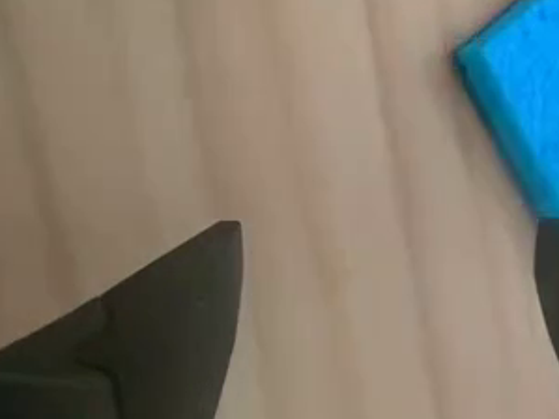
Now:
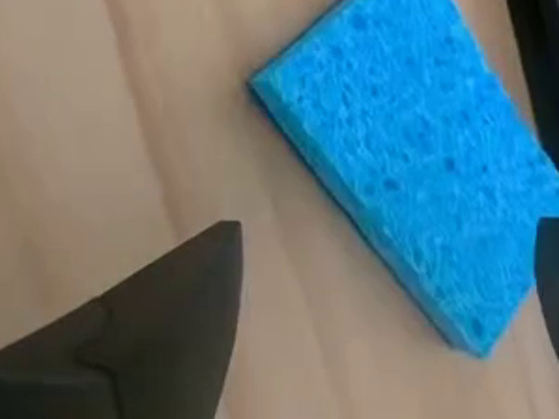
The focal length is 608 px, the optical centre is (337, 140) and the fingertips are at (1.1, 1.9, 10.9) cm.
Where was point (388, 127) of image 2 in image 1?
[558, 102]
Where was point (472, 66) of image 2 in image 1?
out of view
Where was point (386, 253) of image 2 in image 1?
[544, 205]
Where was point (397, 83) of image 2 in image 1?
out of view
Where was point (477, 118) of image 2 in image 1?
out of view
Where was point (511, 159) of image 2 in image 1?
out of view
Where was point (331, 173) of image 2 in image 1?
[515, 132]
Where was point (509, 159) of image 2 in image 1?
out of view
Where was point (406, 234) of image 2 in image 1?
out of view
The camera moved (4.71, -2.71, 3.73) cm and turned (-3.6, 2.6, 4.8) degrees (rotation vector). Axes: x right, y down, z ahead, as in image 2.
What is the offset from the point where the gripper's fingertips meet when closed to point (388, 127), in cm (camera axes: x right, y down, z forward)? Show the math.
In image 1: (558, 102)
Lens distortion: small
Corrected for the turn = (558, 102) rotated by (3.6, -2.6, -4.8) degrees = (523, 47)
Disparity in x = 523 - 388 = 135 px
Pixels from centre = 523 - 337 = 186 px
Depth = (focal length * move right - pixels from centre * move ahead) / disparity = (608 * 4.71 - 186 * 3.73) / 135 = (2863.68 - 693.78) / 135 = 2169.9 / 135 = 16.1 cm
Right of the camera = (x - centre x) * depth / focal length = (388 - 337) * 16.1 / 608 = 1.4 cm
Down from the camera = (y - centre y) * depth / focal length = (127 - 140) * 16.1 / 608 = -0.3 cm
Offset = (right, down, depth) - fingertips = (1.4, -0.3, 16.1) - (1.1, 1.9, 10.9) = (0.3, -2.2, 5.2) cm
Is that point where the fingertips would close? no
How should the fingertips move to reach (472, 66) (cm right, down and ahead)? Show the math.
In image 1: out of view, so can't triangulate
Depth by eye: about 17.5 cm
Right of the camera = (x - centre x) * depth / focal length = (472 - 337) * 17.5 / 608 = 3.9 cm
Down from the camera = (y - centre y) * depth / focal length = (66 - 140) * 17.5 / 608 = -2.1 cm
Offset = (right, down, depth) - fingertips = (3.9, -2.1, 17.5) - (1.1, 1.9, 10.9) = (2.8, -4.0, 6.6) cm
Is that point where the fingertips would close? no
